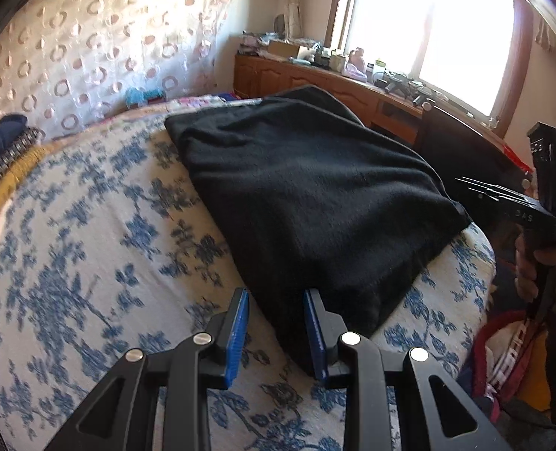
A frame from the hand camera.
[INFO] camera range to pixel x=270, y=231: 0.134 meters
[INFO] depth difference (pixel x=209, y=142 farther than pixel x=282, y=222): 0.078 meters
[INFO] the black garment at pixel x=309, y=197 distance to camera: 0.149 meters
